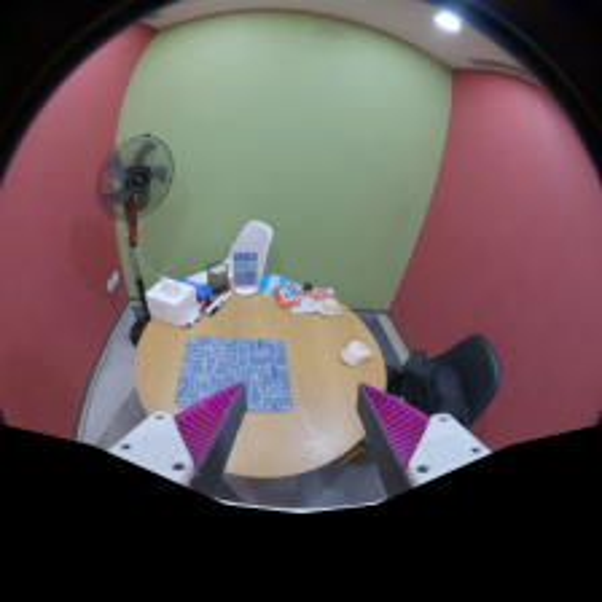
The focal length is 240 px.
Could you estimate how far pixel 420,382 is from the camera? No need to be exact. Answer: approximately 71 centimeters
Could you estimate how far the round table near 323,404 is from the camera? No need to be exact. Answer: approximately 57 centimeters
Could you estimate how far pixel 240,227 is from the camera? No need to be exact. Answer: approximately 152 centimeters
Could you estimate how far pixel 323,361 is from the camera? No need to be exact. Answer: approximately 69 centimeters
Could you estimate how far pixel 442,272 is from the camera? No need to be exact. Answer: approximately 149 centimeters
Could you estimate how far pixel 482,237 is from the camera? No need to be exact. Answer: approximately 109 centimeters
